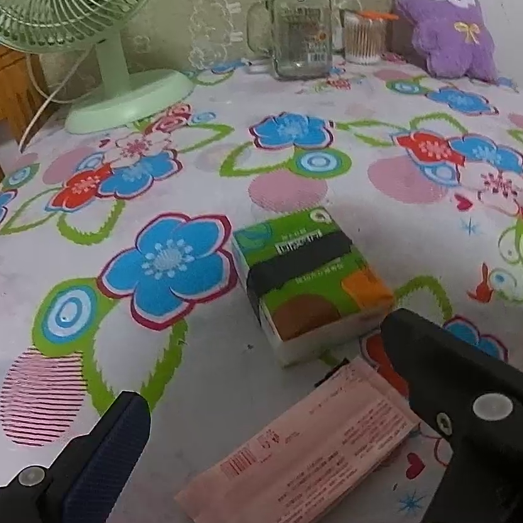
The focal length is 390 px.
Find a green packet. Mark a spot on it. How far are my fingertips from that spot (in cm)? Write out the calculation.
Where the fingertips would meet: pixel (296, 389), depth: about 13.1 cm
Green packet: pixel (312, 287), depth: about 16.5 cm
Forward = object depth - fingertip depth = 16.5 - 13.1 = 3.4 cm
Right of the fingertips: about 0.7 cm
Down from the fingertips: about -3.5 cm
Straight-line distance = sqrt(forward^2 + right^2 + down^2) = sqrt(3.4^2 + 0.7^2 + (-3.5)^2) = 4.9 cm
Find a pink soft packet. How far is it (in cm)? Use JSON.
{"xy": [256, 500], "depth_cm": 11.8}
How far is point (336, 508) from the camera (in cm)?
12.4
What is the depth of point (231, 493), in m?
0.12
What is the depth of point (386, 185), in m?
0.26
